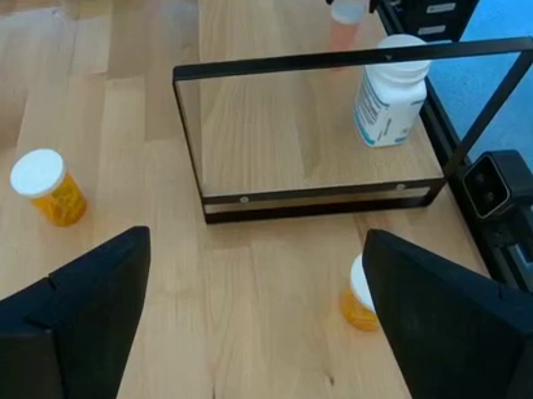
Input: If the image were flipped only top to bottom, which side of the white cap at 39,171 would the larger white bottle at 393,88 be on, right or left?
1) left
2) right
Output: 2
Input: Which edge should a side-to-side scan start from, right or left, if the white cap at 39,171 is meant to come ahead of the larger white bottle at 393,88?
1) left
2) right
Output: 1
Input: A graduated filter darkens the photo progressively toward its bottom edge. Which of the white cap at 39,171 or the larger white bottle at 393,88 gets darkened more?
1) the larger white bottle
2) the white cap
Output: 2
